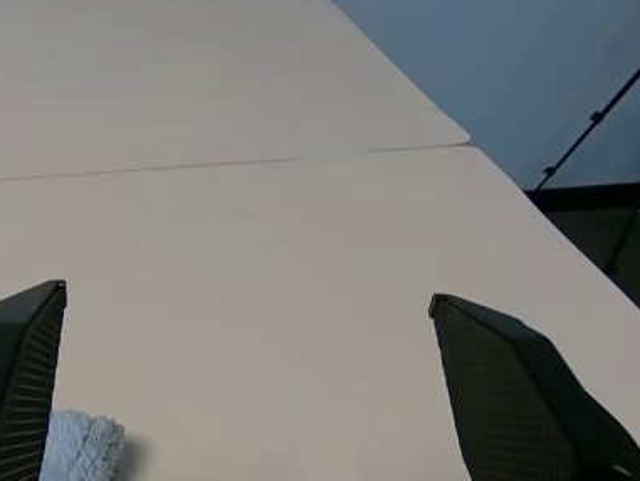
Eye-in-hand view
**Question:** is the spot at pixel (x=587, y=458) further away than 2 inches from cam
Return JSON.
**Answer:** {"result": true}

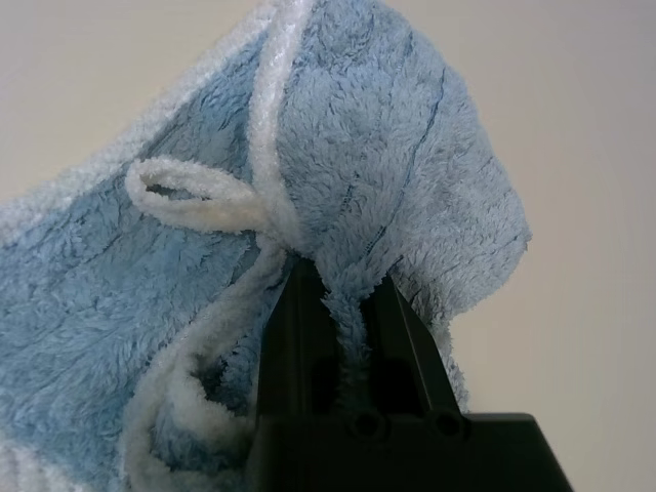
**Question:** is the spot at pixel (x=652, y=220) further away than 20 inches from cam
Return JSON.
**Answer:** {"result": false}

